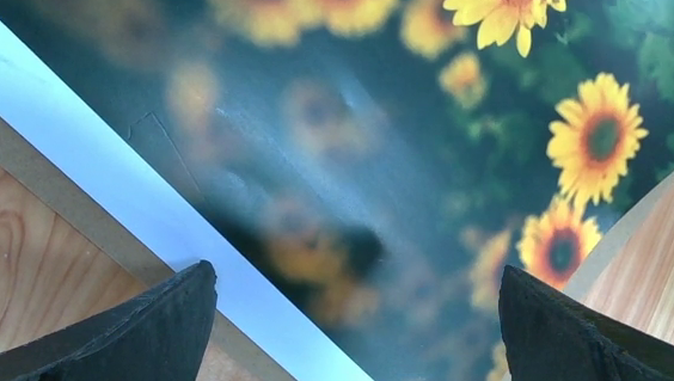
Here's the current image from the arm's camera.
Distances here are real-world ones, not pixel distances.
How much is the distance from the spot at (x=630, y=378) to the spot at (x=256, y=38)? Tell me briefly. Around 127 mm.
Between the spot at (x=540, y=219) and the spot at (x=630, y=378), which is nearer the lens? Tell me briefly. The spot at (x=630, y=378) is closest.
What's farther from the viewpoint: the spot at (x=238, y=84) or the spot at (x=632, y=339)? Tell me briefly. The spot at (x=238, y=84).
